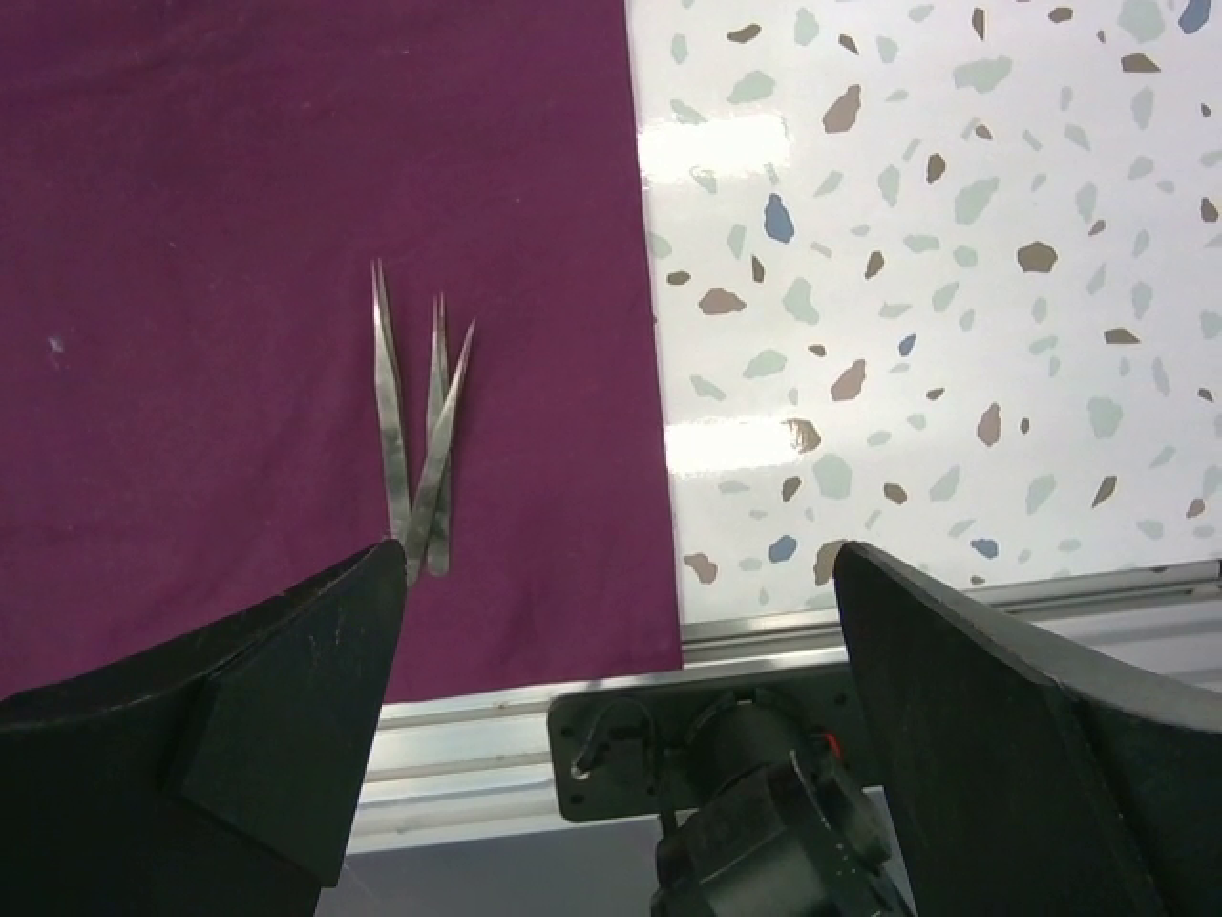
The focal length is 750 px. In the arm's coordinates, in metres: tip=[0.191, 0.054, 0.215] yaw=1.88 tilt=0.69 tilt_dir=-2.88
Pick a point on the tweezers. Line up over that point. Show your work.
Tweezers: pixel (417, 526)
Where the gripper would land: (606, 425)
Offset right in the image ≈ -0.089 m
Offset up in the image ≈ -0.047 m
Image right, in the arm's axes = (cos(yaw), sin(yaw)) = (cos(1.88), sin(1.88)) = (-0.304, 0.953)
Image up, in the arm's axes = (-sin(yaw), cos(yaw)) = (-0.953, -0.304)
Move = offset right · image right + offset up · image up = -0.089 · (-0.304, 0.953) + (-0.047) · (-0.953, -0.304) = (0.072, -0.071) m
New position = tip + move = (0.191, 0.054) + (0.072, -0.071) = (0.263, -0.017) m
Length of the move = √(0.072² + (-0.071)²) = 0.101 m
Lined up already (within 0.02 m)? 0.101 ≥ 0.02, so no
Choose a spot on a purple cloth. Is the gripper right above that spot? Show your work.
Purple cloth: pixel (214, 163)
Where the gripper would land: (606, 425)
Offset right in the image ≈ -0.164 m
Offset up in the image ≈ 0.113 m
Image right, in the arm's axes = (cos(yaw), sin(yaw)) = (cos(1.88), sin(1.88)) = (-0.304, 0.953)
Image up, in the arm's axes = (-sin(yaw), cos(yaw)) = (-0.953, -0.304)
Move = offset right · image right + offset up · image up = -0.164 · (-0.304, 0.953) + 0.113 · (-0.953, -0.304) = (-0.058, -0.191) m
New position = tip + move = (0.191, 0.054) + (-0.058, -0.191) = (0.133, -0.137) m
Length of the move = √((-0.058)² + (-0.191)²) = 0.200 m
Lined up (within 0.02 m)? 0.200 ≥ 0.02, so no
